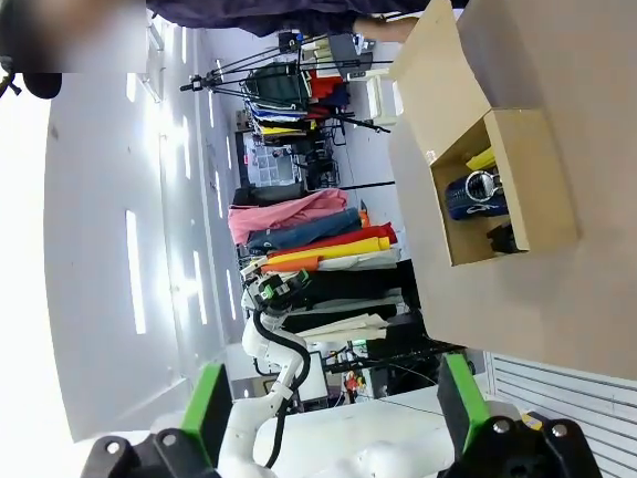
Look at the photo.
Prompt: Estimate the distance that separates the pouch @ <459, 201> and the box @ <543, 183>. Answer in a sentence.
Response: The pouch @ <459, 201> and the box @ <543, 183> are 14 cm apart.

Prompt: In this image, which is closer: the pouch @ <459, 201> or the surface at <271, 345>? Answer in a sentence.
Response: Between the pouch @ <459, 201> and the surface at <271, 345>, the lens is nearest to the pouch @ <459, 201>.

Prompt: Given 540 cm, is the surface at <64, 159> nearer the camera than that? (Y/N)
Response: Y

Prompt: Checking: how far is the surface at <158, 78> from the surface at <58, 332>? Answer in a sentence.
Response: The actual distance between the surface at <158, 78> and the surface at <58, 332> is close to 383 cm.

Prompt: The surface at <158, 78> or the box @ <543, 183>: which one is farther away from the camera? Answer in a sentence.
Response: Comparing how far the surface at <158, 78> and the box @ <543, 183> are from the camera, the farther is the surface at <158, 78>.

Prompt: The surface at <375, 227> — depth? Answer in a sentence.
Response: From the lens, the surface at <375, 227> is about 215 cm away.

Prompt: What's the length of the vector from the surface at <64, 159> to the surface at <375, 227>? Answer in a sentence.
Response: The Euclidean distance from the surface at <64, 159> to the surface at <375, 227> measures 209 cm.

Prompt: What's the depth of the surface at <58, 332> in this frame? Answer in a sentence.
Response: From the viewpoint of this photo, the surface at <58, 332> is 194 cm away.

